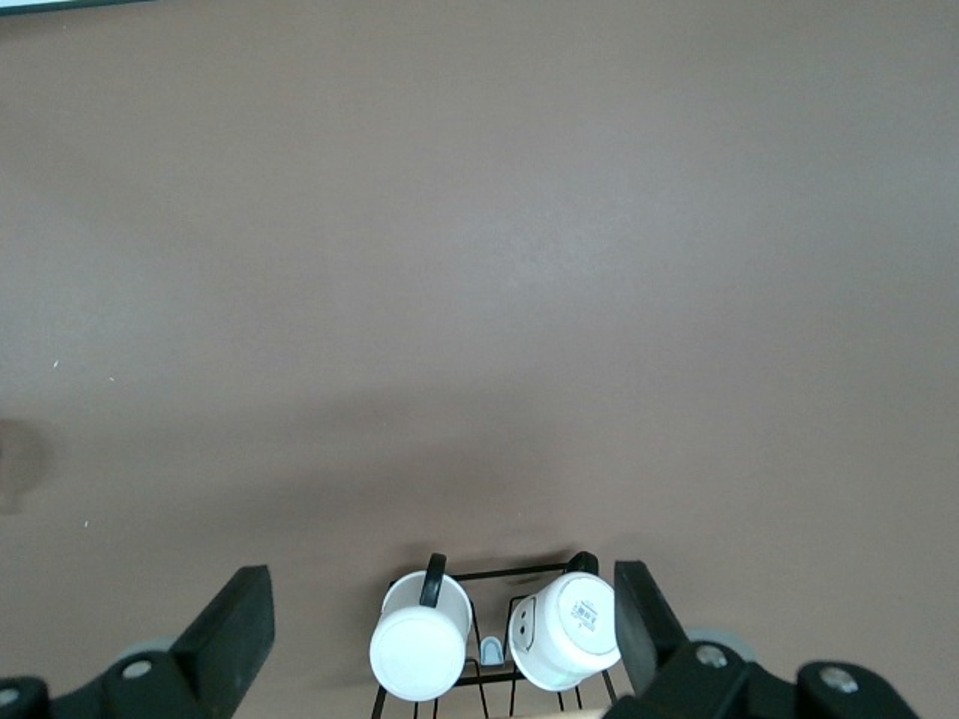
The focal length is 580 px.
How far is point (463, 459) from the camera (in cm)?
64.8
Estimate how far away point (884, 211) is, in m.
0.61
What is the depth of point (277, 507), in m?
0.65
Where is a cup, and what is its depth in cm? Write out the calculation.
Location: (417, 644)
Opposite edges: (381, 613), (465, 640)
Span in the image = sqrt((465 - 381)^2 + (640 - 613)^2) = 88 px
Real span: about 8.1 cm
Depth = focal length * real span / span in the image = 580 * 8.1 / 88 = 53.4 cm
